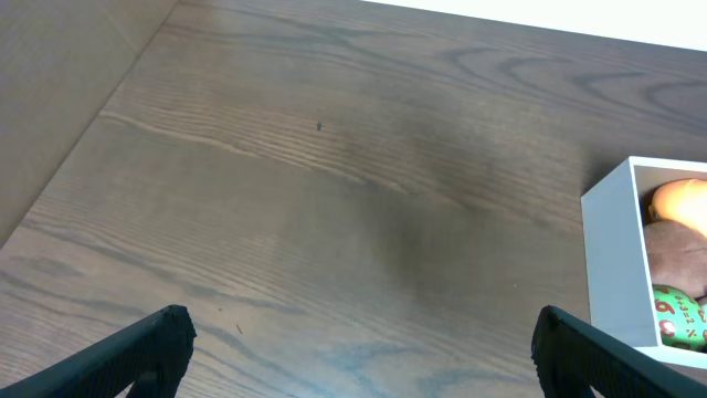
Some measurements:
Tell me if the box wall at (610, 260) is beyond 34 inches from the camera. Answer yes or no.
no
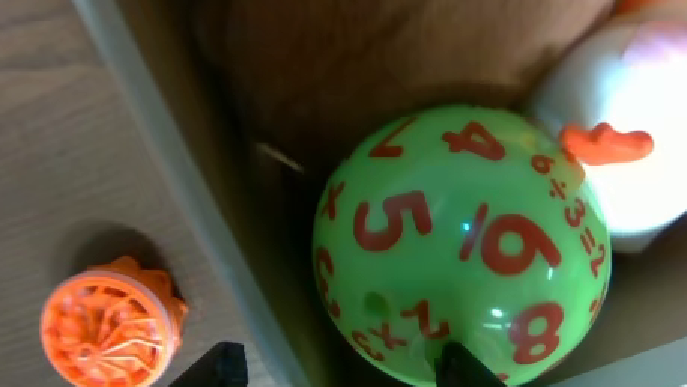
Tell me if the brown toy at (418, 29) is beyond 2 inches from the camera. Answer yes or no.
yes
